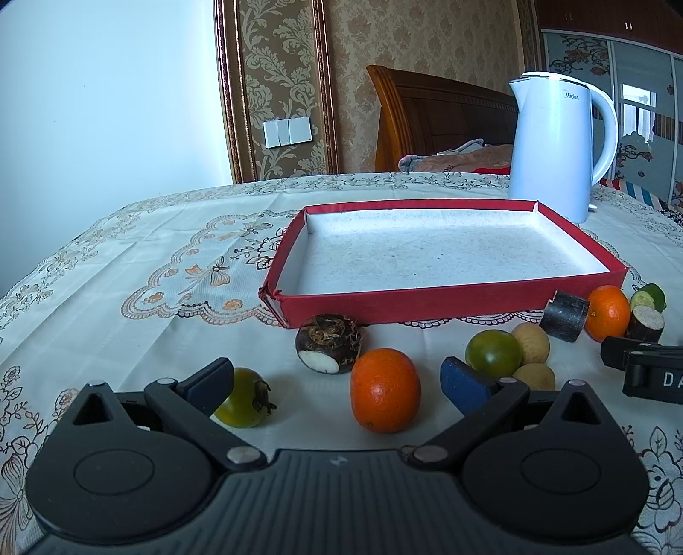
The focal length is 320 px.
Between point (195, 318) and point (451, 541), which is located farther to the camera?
point (195, 318)

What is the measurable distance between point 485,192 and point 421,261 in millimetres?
324

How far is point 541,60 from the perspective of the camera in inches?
86.41

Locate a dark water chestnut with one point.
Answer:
(329, 344)

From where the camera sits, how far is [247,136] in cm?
91.4

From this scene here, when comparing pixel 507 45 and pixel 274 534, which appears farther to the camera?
pixel 507 45

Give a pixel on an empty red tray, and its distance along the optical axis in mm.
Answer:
(444, 299), 221 mm

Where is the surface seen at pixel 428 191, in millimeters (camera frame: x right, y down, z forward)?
(162, -163, 534)

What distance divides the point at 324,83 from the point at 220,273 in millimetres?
990

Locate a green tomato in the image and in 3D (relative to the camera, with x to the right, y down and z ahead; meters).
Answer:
(243, 399), at (-0.048, 0.060, 0.153)

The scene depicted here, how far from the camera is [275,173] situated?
3.395 feet

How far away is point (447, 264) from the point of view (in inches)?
12.05

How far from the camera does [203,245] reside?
40.6 cm

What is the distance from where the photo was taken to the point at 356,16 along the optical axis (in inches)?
39.20

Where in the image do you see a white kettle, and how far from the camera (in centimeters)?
(555, 145), 36.7 centimeters

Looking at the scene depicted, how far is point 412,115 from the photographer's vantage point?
1228 millimetres

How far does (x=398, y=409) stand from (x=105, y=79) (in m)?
1.152

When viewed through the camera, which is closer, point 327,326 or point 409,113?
point 327,326

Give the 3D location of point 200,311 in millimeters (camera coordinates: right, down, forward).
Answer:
(-123, 24, 269)

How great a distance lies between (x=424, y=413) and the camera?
16.5cm

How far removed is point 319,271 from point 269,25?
993mm
